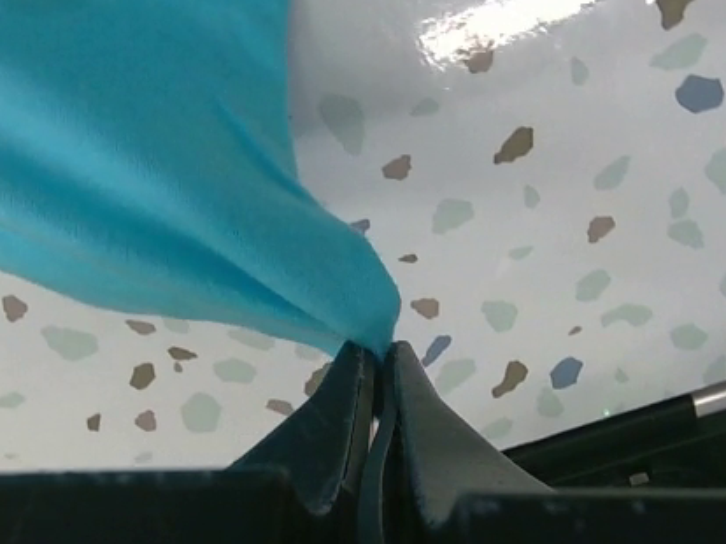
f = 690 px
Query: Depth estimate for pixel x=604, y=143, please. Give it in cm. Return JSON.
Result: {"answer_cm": 22.1}
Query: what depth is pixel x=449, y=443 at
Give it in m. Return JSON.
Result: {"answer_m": 0.089}
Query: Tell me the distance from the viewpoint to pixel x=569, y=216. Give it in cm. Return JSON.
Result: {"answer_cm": 23.5}
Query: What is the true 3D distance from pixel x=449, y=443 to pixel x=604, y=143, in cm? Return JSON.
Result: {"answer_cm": 16.1}
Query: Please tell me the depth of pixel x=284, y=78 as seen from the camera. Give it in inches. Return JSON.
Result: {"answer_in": 8.0}
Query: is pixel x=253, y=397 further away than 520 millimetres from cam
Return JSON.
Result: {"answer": false}
